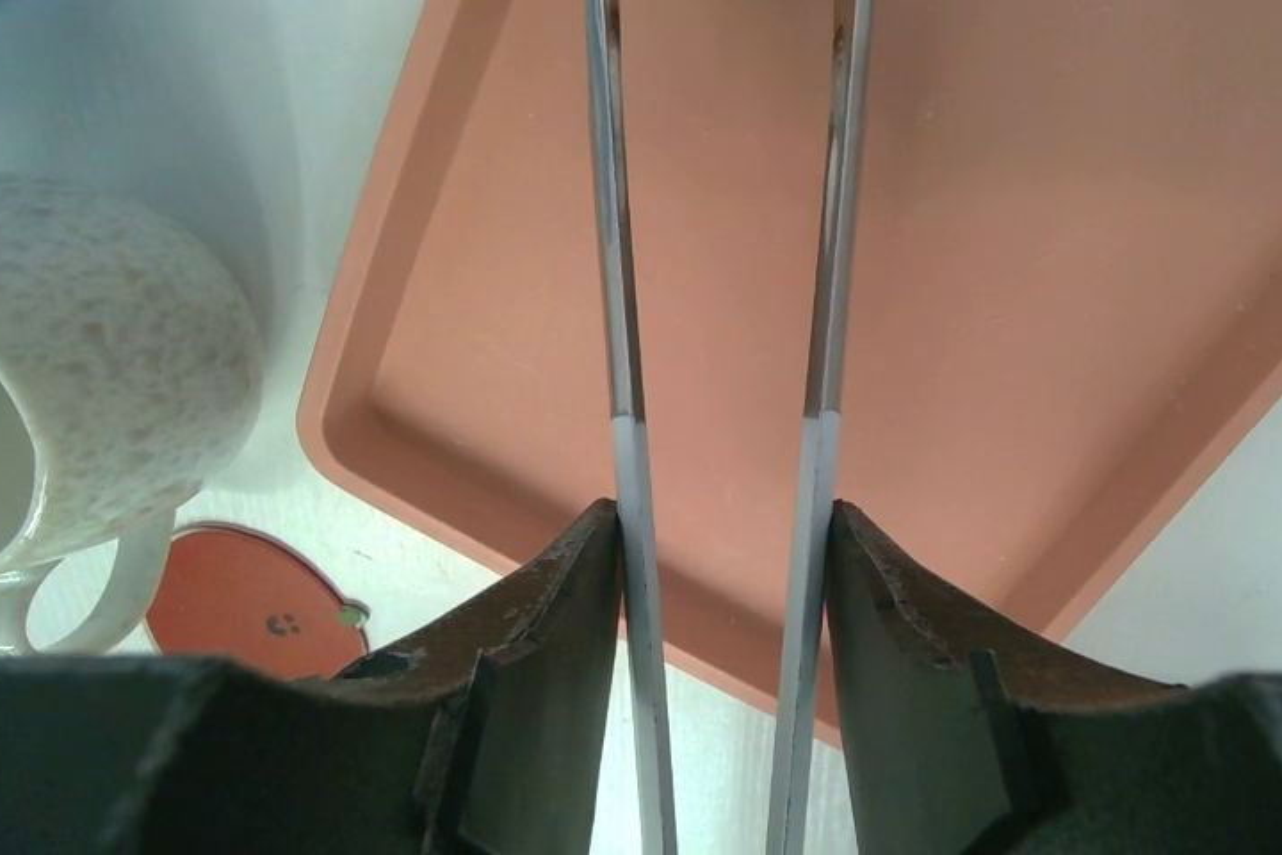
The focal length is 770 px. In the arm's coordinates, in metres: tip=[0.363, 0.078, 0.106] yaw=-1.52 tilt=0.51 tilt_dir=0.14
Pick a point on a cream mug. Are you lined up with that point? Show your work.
Cream mug: at (116, 342)
Spot straight below the gripper: (740, 377)
Gap right in the image ~ -0.143 m
Gap up in the image ~ 0.024 m
Image right, in the arm's axes = (cos(yaw), sin(yaw)) = (cos(-1.52), sin(-1.52)) = (0.051, -0.999)
Image up, in the arm's axes = (-sin(yaw), cos(yaw)) = (0.999, 0.051)
Move = gap right * image right + gap up * image up = -0.143 * (0.051, -0.999) + 0.024 * (0.999, 0.051) = (0.017, 0.144) m
Target = tip + move = (0.363, 0.078) + (0.017, 0.144) = (0.380, 0.222) m
Distance to move = sqrt(0.017**2 + 0.144**2) = 0.145 m
Lined up (within 0.02 m)? 0.145 >= 0.02, so no
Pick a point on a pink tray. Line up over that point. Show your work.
Pink tray: at (1165, 170)
Spot straight below the gripper: (740, 377)
Gap right in the image ~ 0.111 m
Gap up in the image ~ 0.060 m
Image right, in the arm's axes = (cos(yaw), sin(yaw)) = (cos(-1.52), sin(-1.52)) = (0.051, -0.999)
Image up, in the arm's axes = (-sin(yaw), cos(yaw)) = (0.999, 0.051)
Move = gap right * image right + gap up * image up = 0.111 * (0.051, -0.999) + 0.060 * (0.999, 0.051) = (0.066, -0.108) m
Target = tip + move = (0.363, 0.078) + (0.066, -0.108) = (0.429, -0.030) m
Distance to move = sqrt(0.066**2 + (-0.108)**2) = 0.127 m
Lined up before moving (within 0.02 m)? 0.127 >= 0.02, so no
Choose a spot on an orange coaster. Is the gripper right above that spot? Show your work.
Orange coaster: at (248, 604)
Spot straight below the gripper: (740, 377)
Gap right in the image ~ -0.180 m
Gap up in the image ~ -0.094 m
Image right, in the arm's axes = (cos(yaw), sin(yaw)) = (cos(-1.52), sin(-1.52)) = (0.051, -0.999)
Image up, in the arm's axes = (-sin(yaw), cos(yaw)) = (0.999, 0.051)
Move = gap right * image right + gap up * image up = -0.180 * (0.051, -0.999) + (-0.094) * (0.999, 0.051) = (-0.103, 0.175) m
Target = tip + move = (0.363, 0.078) + (-0.103, 0.175) = (0.260, 0.253) m
Distance to move = sqrt((-0.103)**2 + 0.175**2) = 0.203 m
Lined up (within 0.02 m)? 0.203 >= 0.02, so no
